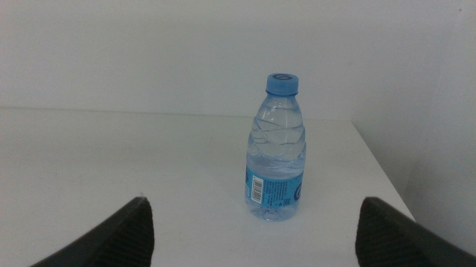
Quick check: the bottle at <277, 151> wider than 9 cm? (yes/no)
No.
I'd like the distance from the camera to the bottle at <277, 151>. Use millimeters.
Approximately 349 mm.
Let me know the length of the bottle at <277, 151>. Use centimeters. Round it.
Approximately 16 cm.
